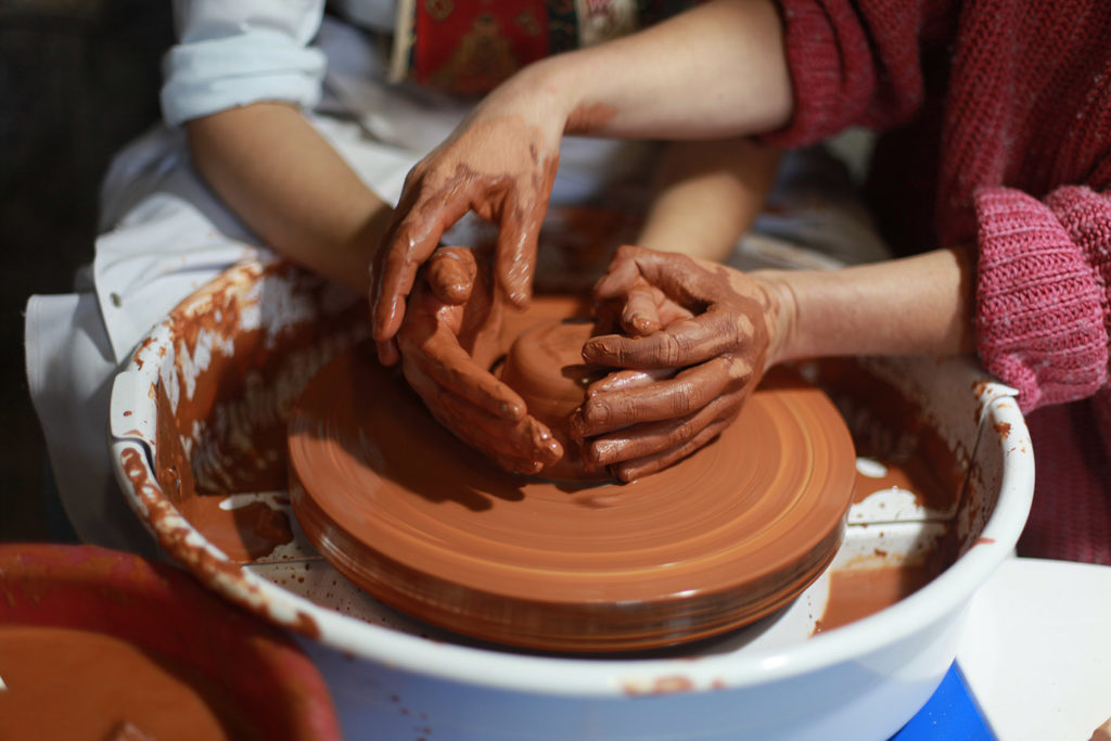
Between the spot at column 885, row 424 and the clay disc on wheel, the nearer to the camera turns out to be the clay disc on wheel.
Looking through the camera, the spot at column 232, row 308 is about eight hundred fifty-nine millimetres away.
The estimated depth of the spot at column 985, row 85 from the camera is eight hundred twenty-five millimetres.
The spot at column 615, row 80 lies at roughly eight hundred forty-seven millimetres from the camera.
